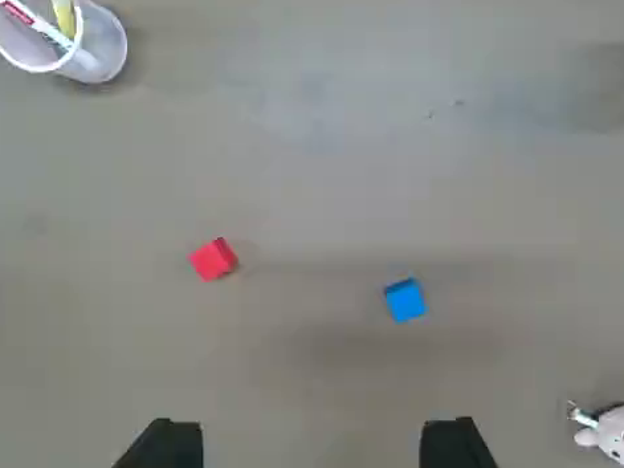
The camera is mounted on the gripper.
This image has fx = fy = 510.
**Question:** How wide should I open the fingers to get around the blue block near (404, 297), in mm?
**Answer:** 39

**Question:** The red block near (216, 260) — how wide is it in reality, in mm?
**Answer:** 43

